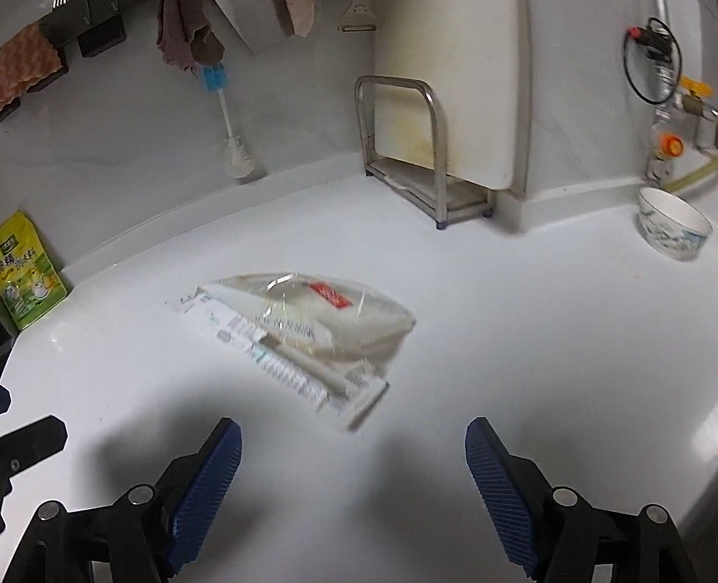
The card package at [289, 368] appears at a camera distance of 23.9 cm.
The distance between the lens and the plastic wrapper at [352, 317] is 22.4 cm.
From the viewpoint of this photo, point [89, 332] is 34.3 cm away.
